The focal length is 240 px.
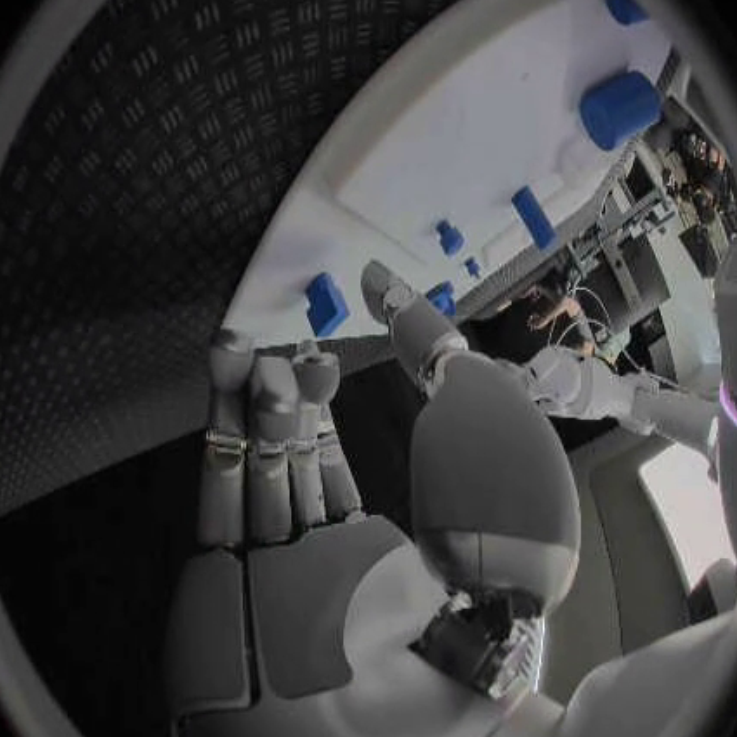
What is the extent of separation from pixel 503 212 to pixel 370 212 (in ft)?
0.40

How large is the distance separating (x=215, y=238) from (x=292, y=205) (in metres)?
0.03

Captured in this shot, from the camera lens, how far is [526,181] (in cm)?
11.6

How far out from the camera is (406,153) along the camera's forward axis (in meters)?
0.07

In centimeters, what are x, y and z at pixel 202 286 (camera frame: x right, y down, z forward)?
(-7.5, -3.1, 8.8)

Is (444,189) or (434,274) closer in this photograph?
(444,189)

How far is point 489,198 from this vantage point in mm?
119

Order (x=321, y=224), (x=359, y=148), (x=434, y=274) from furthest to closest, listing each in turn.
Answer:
(x=434, y=274), (x=321, y=224), (x=359, y=148)

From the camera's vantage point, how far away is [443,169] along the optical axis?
0.268 ft

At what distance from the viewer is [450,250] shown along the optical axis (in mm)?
117

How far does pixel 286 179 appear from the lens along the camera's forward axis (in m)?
0.07

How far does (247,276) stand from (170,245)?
0.04 metres

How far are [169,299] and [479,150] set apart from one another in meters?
0.14

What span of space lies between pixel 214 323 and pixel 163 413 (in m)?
0.11

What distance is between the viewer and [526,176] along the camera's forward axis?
10.9 cm

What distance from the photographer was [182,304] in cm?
8.8

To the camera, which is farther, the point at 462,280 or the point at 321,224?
the point at 462,280

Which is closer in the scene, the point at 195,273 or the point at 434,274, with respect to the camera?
the point at 195,273

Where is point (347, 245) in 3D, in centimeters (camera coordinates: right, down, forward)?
(-1.1, -5.2, 11.8)

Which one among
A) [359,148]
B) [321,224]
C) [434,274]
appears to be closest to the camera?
[359,148]

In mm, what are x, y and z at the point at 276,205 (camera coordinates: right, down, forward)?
(-36, -52, 81)

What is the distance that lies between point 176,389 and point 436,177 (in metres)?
0.20

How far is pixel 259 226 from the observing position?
8.4 centimetres
